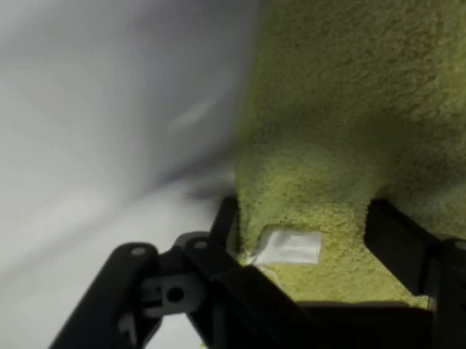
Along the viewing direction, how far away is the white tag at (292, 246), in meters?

0.153 meters

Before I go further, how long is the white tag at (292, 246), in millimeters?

27 millimeters

